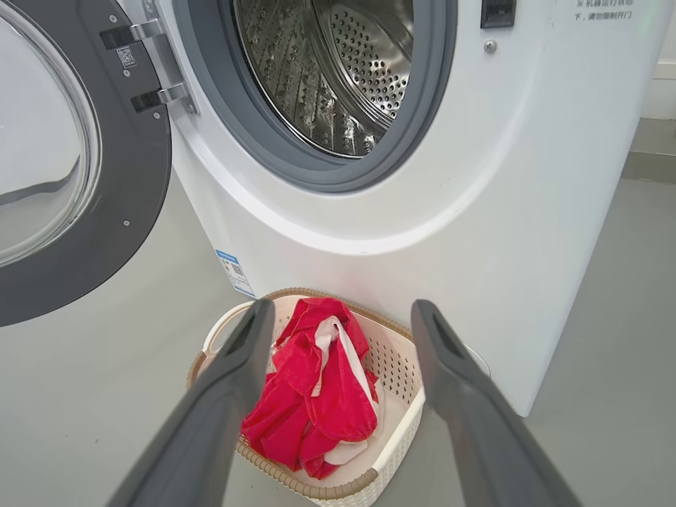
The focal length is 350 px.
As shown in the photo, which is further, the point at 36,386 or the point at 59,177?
the point at 36,386

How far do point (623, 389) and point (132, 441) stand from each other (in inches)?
30.16

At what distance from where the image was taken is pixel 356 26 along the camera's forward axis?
67.1cm

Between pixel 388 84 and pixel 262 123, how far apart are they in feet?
1.015

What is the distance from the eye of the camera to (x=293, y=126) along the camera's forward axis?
540 mm

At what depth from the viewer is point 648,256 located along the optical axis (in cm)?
69.7

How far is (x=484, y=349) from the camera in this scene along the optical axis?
414mm

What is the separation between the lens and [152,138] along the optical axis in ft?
1.578

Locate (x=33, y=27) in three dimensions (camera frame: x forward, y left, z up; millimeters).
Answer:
(364, 324, 241)

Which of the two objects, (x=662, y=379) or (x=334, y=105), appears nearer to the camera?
(x=662, y=379)

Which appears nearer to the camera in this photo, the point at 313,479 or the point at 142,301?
the point at 313,479

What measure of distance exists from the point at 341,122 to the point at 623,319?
626 millimetres

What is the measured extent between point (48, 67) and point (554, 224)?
1.774ft

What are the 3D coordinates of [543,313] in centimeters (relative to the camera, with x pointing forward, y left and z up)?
(33.9, -20.2, -5.9)

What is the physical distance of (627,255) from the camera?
70.7 cm

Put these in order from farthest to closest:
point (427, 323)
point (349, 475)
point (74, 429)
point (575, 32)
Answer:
1. point (74, 429)
2. point (349, 475)
3. point (575, 32)
4. point (427, 323)

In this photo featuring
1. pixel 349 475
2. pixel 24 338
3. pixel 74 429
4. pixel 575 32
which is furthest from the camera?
pixel 24 338

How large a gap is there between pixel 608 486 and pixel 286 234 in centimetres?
52.3

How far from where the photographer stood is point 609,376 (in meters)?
0.503

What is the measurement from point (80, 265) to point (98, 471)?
32.7cm

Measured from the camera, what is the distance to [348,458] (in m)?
0.436

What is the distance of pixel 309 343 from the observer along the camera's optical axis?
438 mm

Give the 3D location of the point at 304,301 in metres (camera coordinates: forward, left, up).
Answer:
(0.435, 0.043, -0.060)
